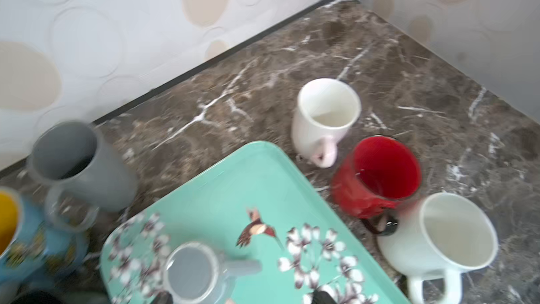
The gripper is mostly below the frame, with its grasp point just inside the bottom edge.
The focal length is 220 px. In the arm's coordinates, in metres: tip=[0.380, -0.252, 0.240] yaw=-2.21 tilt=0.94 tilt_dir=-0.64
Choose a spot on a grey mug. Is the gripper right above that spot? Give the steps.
Grey mug: pixel (73, 162)
Going straight down, the gripper lands at: (243, 300)
Gap right in the image ≈ -0.225 m
Gap up in the image ≈ 0.153 m
Image right, in the arm's axes = (cos(yaw), sin(yaw)) = (cos(-2.21), sin(-2.21)) = (-0.597, -0.803)
Image up, in the arm's axes = (-sin(yaw), cos(yaw)) = (0.803, -0.597)
Move = gap right × image right + gap up × image up = -0.225 × (-0.597, -0.803) + 0.153 × (0.803, -0.597) = (0.257, 0.089) m
Goal = tip + move = (0.380, -0.252) + (0.257, 0.089) = (0.637, -0.163) m
Distance to move = √(0.257² + 0.089²) = 0.272 m
Lined up (within 0.02 m)? 0.272 ≥ 0.02, so no
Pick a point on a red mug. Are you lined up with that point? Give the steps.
Red mug: pixel (377, 178)
Going straight down, the gripper lands at: (243, 300)
Gap right in the image ≈ 0.211 m
Gap up in the image ≈ 0.158 m
Image right, in the arm's axes = (cos(yaw), sin(yaw)) = (cos(-2.21), sin(-2.21)) = (-0.597, -0.803)
Image up, in the arm's axes = (-sin(yaw), cos(yaw)) = (0.803, -0.597)
Move = gap right × image right + gap up × image up = 0.211 × (-0.597, -0.803) + 0.158 × (0.803, -0.597) = (0.001, -0.264) m
Goal = tip + move = (0.380, -0.252) + (0.001, -0.264) = (0.381, -0.516) m
Distance to move = √(0.001² + (-0.264)²) = 0.264 m
Lined up (within 0.02 m)? 0.264 ≥ 0.02, so no
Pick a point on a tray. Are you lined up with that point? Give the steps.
Tray: pixel (257, 179)
Going straight down, the gripper lands at: (243, 300)
Gap right in the image ≈ 0.024 m
Gap up in the image ≈ 0.164 m
Image right, in the arm's axes = (cos(yaw), sin(yaw)) = (cos(-2.21), sin(-2.21)) = (-0.597, -0.803)
Image up, in the arm's axes = (-sin(yaw), cos(yaw)) = (0.803, -0.597)
Move = gap right × image right + gap up × image up = 0.024 × (-0.597, -0.803) + 0.164 × (0.803, -0.597) = (0.117, -0.117) m
Goal = tip + move = (0.380, -0.252) + (0.117, -0.117) = (0.497, -0.369) m
Distance to move = √(0.117² + (-0.117)²) = 0.165 m
Lined up (within 0.02 m)? 0.165 ≥ 0.02, so no
